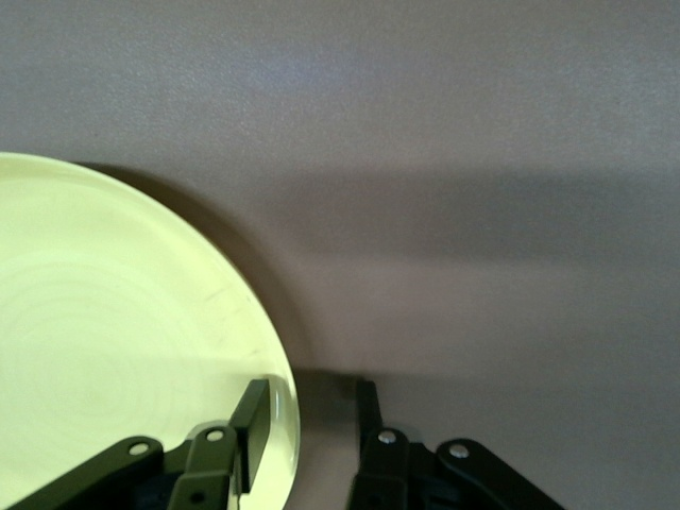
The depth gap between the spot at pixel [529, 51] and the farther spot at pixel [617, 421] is 26 mm.
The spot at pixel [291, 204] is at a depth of 141 mm.
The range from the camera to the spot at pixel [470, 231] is 140 mm.
